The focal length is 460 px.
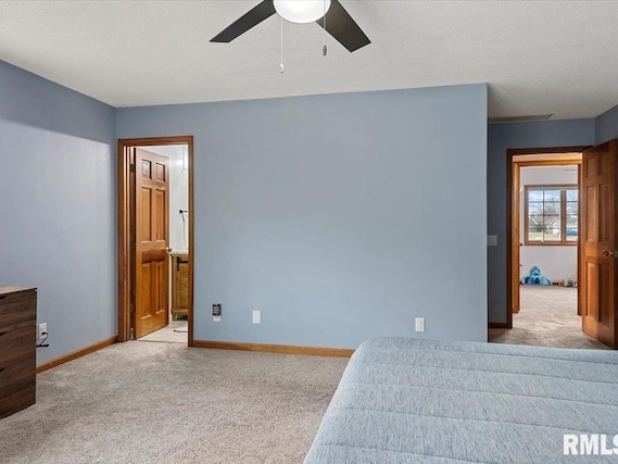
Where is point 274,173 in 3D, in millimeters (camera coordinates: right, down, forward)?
(-326, -550, 4352)

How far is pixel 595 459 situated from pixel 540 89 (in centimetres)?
365

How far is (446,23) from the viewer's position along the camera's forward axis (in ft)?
8.92

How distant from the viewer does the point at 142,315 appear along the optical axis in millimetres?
4927

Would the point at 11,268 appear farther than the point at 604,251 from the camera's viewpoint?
No

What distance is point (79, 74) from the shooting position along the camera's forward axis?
364 cm

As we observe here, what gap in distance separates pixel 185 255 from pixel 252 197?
5.77ft

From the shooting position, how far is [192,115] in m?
4.53

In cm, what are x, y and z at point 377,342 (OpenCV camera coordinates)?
(32, 52, 218)

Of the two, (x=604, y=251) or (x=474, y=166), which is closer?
(x=474, y=166)

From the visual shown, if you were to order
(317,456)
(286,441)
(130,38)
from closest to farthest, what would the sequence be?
(317,456) → (286,441) → (130,38)

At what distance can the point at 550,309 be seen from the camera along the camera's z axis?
22.2 ft

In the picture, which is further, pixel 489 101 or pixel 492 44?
pixel 489 101

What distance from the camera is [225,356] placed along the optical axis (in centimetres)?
416

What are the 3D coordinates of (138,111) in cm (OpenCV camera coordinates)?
(-171, -121, 465)

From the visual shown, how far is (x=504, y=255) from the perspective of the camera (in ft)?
17.9

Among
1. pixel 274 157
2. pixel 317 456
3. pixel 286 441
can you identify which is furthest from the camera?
pixel 274 157

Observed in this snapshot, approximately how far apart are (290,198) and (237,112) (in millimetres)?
980

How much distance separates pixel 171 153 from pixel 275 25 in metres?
3.67

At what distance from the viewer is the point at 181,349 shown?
440 cm

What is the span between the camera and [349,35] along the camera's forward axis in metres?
2.34

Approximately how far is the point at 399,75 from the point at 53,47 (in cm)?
250

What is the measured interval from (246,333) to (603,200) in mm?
3808
